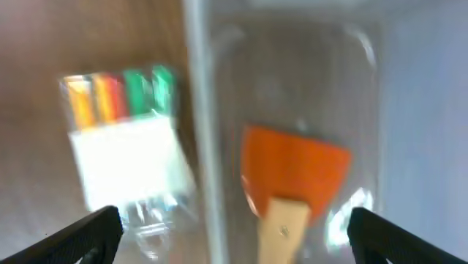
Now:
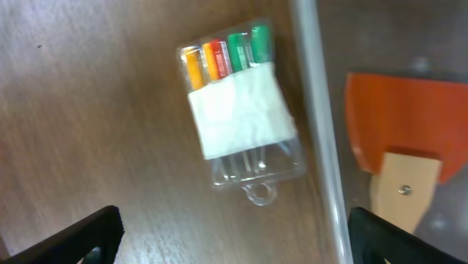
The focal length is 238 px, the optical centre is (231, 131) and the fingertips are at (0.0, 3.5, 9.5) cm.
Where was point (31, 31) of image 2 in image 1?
out of view
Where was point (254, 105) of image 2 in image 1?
[152, 158]
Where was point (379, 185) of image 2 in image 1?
[264, 228]
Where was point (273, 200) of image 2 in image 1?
[166, 251]
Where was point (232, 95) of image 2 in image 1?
[125, 144]
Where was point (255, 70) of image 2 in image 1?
[155, 121]
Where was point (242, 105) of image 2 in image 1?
[137, 156]
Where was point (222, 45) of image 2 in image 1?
[119, 85]
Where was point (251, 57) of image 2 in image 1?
[151, 105]
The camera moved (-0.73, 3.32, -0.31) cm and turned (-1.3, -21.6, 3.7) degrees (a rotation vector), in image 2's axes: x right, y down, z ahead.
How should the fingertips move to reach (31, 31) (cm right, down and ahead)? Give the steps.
Same point in image 1: out of view, so can't triangulate
Depth by eye ~ 21.1 cm
Right of the camera ~ -18.0 cm
Down from the camera ~ -8.9 cm
From the fingertips = (right, down, depth) - fingertips = (-18.0, -8.9, 21.1) - (0.0, 3.5, 9.5) = (-18.0, -12.4, 11.6) cm
Between the fingers? no
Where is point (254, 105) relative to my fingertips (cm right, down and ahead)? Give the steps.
Same point in image 1: (152, 158)
Lens distortion: small
Without the rotation = (152, 158) rotated by (1.3, 21.6, -3.7) degrees = (246, 153)
Disparity in y = 153 - 105 = 48 px
Pixels from centre = 153 - 131 = 22 px
Depth = (focal length * move down - pixels from centre * move ahead) / disparity = (238 * 3.32 - 22 * (-0.31)) / 48 = (790.16 - (-6.82)) / 48 = 796.98 / 48 = 16.6 cm
Right of the camera = (x - centre x) * depth / focal length = (254 - 231) * 16.6 / 238 = 1.6 cm
Down from the camera = (y - centre y) * depth / focal length = (105 - 131) * 16.6 / 238 = -1.8 cm
From the fingertips = (right, down, depth) - fingertips = (1.6, -1.8, 16.6) - (0.0, 3.5, 9.5) = (1.6, -5.3, 7.1) cm
Between the fingers? no
